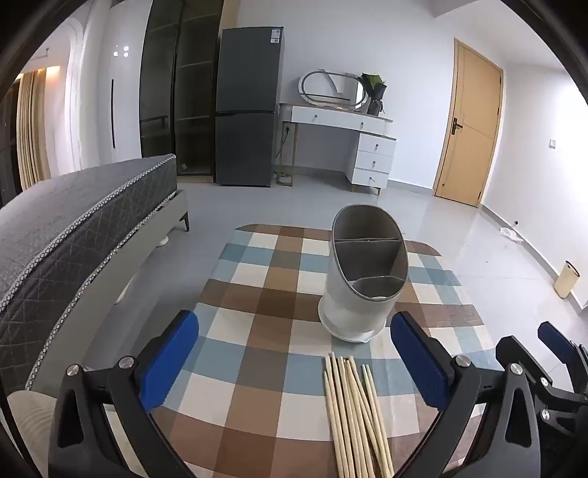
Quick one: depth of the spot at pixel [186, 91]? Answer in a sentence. That's 4.6 feet.
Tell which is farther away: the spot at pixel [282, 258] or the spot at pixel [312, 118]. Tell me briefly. Farther: the spot at pixel [312, 118]
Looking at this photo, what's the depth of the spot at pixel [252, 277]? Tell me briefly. 1.4 feet.
